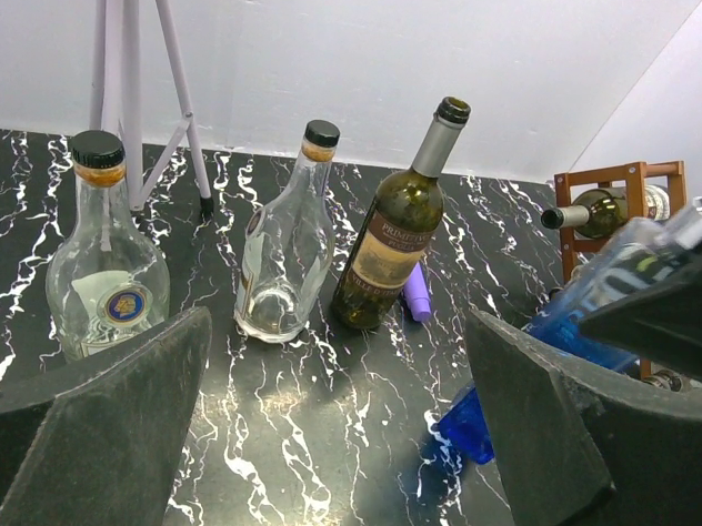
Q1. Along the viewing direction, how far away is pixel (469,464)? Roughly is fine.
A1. 47 centimetres.

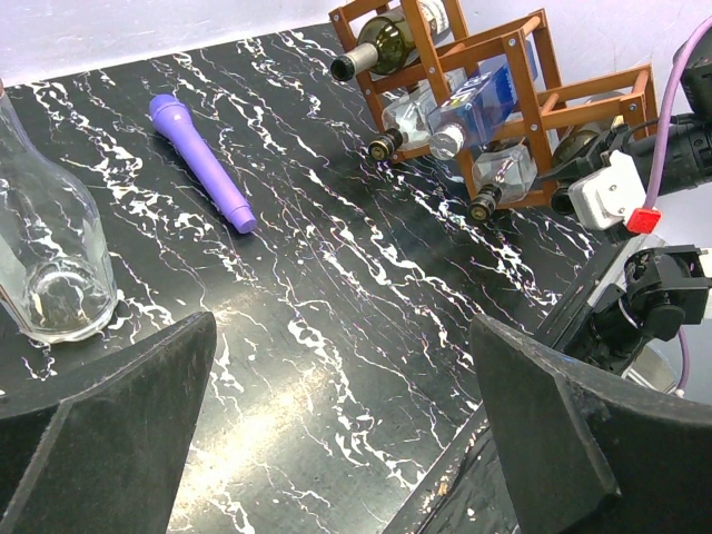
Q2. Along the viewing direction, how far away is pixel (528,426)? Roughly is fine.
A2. 10 centimetres.

